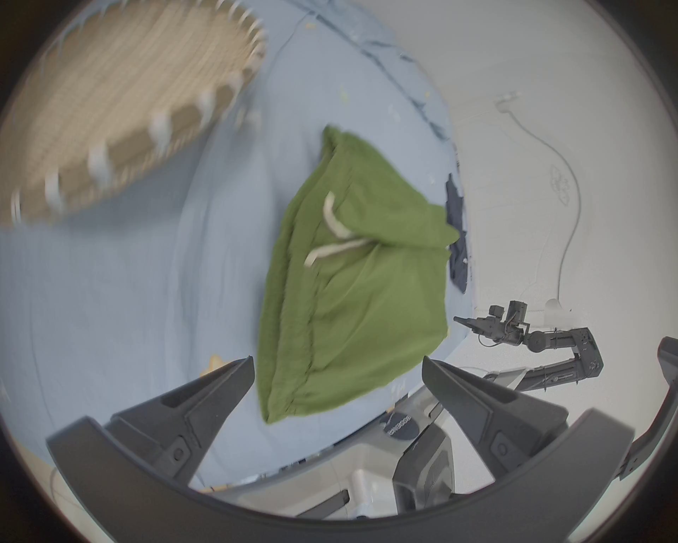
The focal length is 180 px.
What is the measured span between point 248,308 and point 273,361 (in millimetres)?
51

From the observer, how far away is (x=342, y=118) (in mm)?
239

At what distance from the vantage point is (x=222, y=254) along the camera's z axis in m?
0.136

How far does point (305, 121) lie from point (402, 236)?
0.198 m

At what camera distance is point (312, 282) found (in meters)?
0.158

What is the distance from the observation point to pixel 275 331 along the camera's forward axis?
14.3 centimetres

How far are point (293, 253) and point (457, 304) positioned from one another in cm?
67.4

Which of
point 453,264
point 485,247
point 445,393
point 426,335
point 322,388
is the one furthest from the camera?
point 485,247

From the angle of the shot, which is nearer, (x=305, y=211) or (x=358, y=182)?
(x=305, y=211)

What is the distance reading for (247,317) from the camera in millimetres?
149

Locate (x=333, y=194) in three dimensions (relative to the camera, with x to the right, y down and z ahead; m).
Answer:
(-0.006, -0.072, 0.164)

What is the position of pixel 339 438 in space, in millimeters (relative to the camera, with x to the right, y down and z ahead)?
(1, 236, 204)

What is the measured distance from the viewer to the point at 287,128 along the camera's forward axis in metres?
0.175

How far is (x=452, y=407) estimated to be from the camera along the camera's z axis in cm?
6.1

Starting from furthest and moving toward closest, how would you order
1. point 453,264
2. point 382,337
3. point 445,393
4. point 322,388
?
point 453,264 → point 382,337 → point 322,388 → point 445,393

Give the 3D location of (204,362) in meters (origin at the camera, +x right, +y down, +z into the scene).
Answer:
(-0.110, 0.074, 0.119)

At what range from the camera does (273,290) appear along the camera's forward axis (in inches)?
5.72

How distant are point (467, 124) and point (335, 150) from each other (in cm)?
135.3

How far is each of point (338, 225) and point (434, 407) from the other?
521 millimetres

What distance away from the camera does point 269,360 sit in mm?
139

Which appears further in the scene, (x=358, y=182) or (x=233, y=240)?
(x=358, y=182)

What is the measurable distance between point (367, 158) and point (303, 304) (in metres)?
0.203

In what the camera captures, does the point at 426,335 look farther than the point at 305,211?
Yes
